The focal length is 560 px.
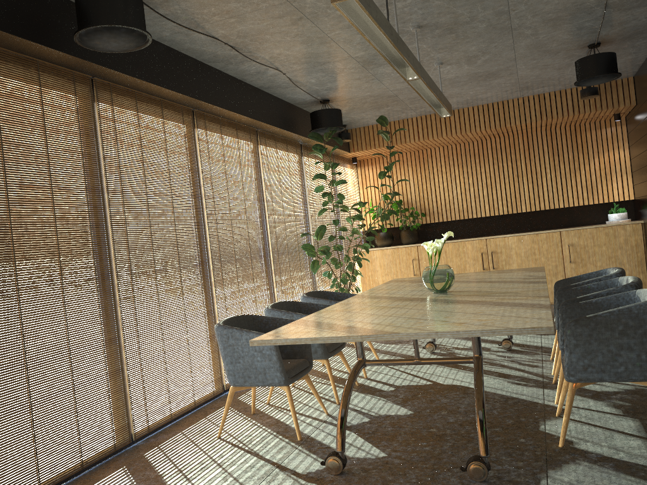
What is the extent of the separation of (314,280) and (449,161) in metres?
4.02

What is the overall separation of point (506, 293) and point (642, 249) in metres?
5.93

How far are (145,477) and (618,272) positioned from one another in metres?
4.37

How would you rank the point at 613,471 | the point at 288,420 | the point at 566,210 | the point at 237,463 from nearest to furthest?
the point at 613,471
the point at 237,463
the point at 288,420
the point at 566,210

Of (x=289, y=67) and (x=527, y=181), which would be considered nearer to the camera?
(x=289, y=67)

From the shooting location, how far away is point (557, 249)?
9.54 metres

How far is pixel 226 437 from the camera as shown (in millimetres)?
4588

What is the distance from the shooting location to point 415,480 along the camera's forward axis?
3.40 meters

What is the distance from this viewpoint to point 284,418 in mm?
4923

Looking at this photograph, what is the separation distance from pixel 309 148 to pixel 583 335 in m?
6.18

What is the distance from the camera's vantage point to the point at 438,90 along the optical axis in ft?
19.6

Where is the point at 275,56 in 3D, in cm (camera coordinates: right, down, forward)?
(-50, -195, 588)

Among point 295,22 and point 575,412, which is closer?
point 575,412

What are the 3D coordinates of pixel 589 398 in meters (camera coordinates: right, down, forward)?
(2.16, 1.27, 4.55)

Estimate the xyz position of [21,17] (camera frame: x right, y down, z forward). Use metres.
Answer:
(-2.01, -1.49, 3.72)

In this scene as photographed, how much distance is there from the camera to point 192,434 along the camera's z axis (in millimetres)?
4767

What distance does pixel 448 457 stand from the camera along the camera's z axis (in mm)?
3692

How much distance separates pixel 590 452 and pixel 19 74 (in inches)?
181

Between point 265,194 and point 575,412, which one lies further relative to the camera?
point 265,194

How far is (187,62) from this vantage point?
5537mm

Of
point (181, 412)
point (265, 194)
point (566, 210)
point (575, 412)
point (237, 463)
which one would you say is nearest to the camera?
point (237, 463)

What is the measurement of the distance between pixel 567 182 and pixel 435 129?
2.61 metres

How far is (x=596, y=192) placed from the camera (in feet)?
32.3
